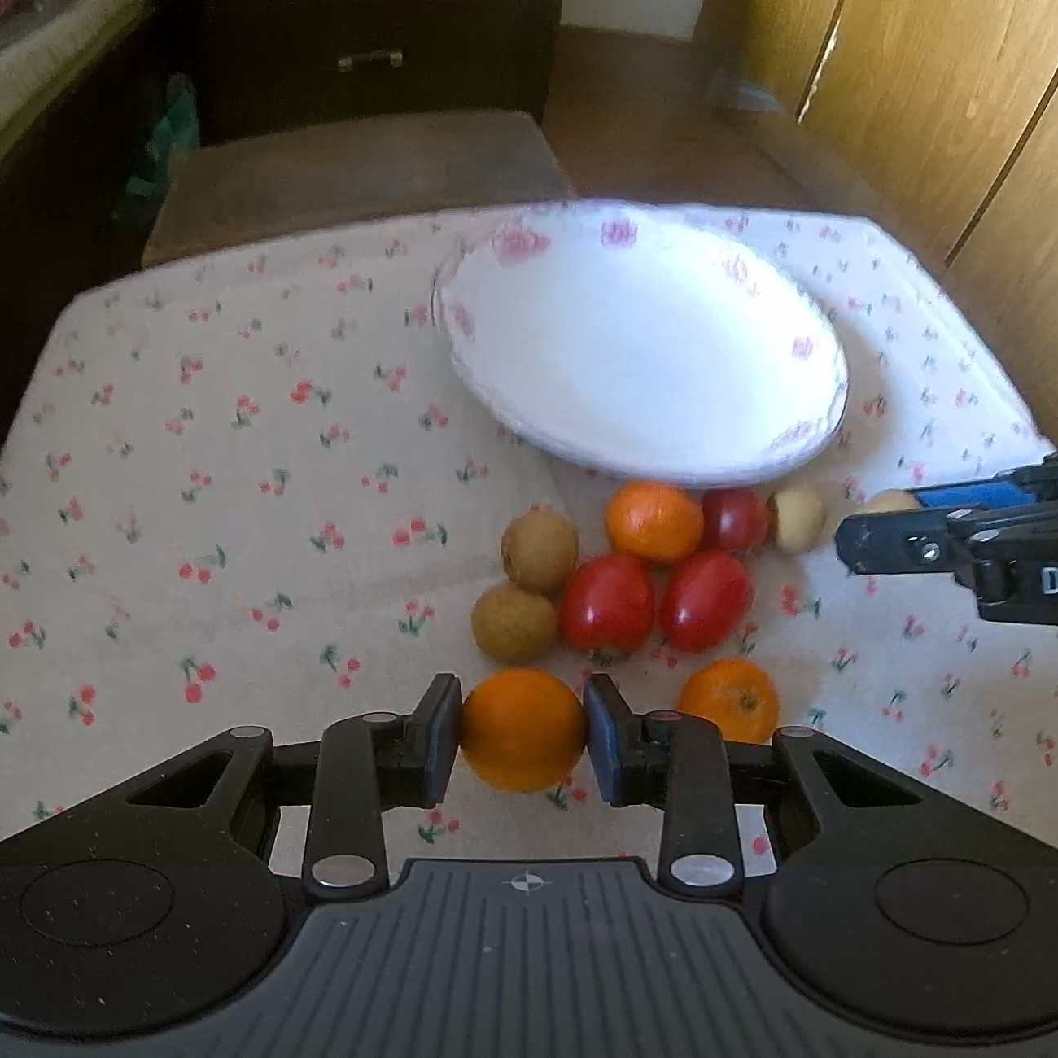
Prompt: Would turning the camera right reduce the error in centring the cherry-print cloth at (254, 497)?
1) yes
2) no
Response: 2

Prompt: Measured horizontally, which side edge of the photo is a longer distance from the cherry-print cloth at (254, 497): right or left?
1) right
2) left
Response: 1

